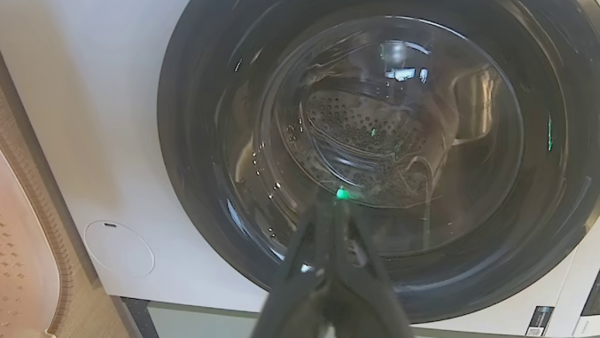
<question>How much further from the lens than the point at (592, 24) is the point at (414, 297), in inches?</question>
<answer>8.3 inches</answer>
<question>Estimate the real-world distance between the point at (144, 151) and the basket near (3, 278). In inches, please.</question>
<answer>7.6 inches</answer>
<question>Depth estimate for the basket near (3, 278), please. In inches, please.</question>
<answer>18.7 inches</answer>
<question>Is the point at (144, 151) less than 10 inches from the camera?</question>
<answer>no</answer>
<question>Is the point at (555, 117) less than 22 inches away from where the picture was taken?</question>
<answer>yes</answer>
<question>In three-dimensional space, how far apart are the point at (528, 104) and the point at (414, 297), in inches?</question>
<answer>10.9 inches</answer>
